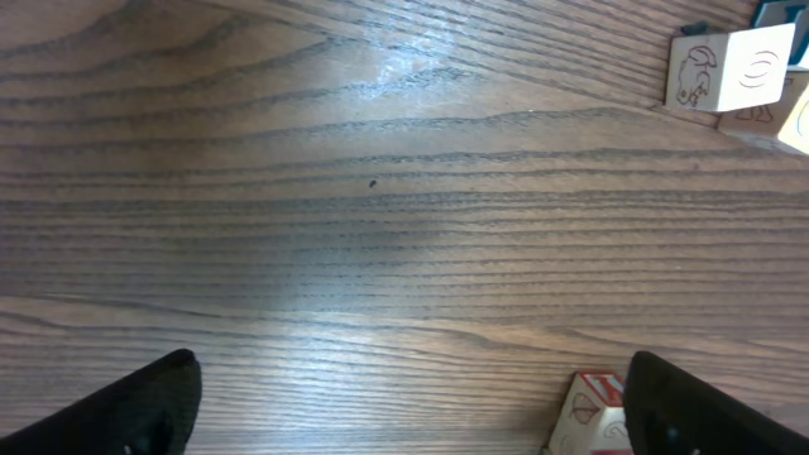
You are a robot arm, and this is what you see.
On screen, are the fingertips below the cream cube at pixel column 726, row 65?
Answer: Yes.
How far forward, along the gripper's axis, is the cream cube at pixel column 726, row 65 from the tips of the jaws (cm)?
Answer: 10.3 centimetres from the fingertips.
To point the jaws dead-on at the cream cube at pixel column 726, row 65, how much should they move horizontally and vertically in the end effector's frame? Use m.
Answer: Move the gripper 0.128 metres right and 0.060 metres up.
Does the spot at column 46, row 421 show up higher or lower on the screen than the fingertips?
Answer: In the photo, the spot at column 46, row 421 appears lower than the fingertips.
